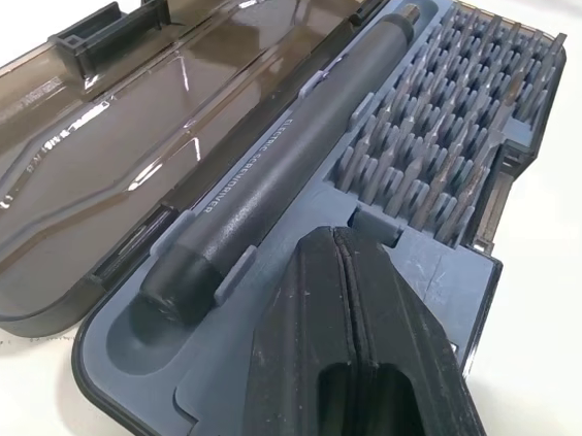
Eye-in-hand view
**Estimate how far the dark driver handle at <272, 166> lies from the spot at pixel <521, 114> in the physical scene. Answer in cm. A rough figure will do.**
10 centimetres

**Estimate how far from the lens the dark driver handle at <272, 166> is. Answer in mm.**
115 millimetres

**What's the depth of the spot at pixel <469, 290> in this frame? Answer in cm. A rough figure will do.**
11 centimetres

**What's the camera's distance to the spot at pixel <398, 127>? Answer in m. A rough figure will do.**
0.14 metres

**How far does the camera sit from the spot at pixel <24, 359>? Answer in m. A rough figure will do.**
0.12 metres

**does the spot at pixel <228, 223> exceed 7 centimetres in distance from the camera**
yes

